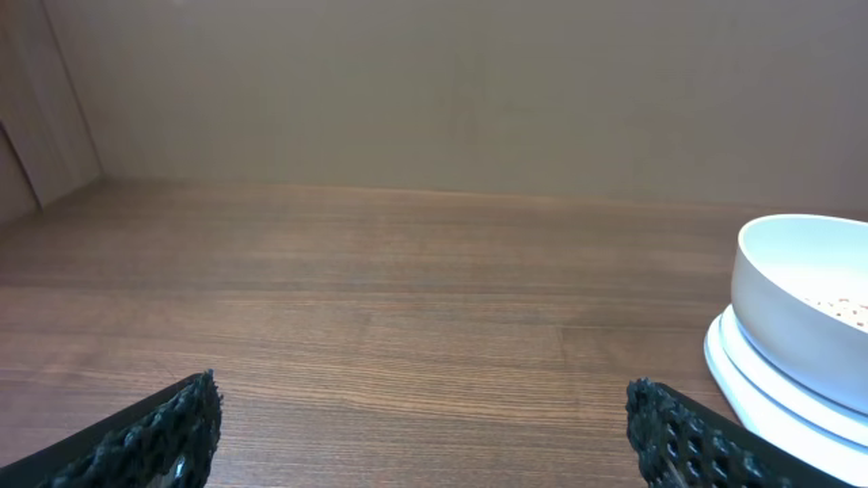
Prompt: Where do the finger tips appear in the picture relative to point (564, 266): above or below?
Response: below

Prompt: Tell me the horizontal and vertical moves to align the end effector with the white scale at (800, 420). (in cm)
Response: right: 22.3, down: 14.0

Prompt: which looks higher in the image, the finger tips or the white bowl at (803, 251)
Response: the white bowl at (803, 251)

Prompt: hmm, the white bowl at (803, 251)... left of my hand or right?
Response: right

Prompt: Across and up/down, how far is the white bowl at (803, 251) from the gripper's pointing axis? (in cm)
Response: right: 29.0, down: 8.3

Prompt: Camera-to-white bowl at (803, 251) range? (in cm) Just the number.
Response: 34.2

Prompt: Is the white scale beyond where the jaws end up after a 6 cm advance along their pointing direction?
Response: yes

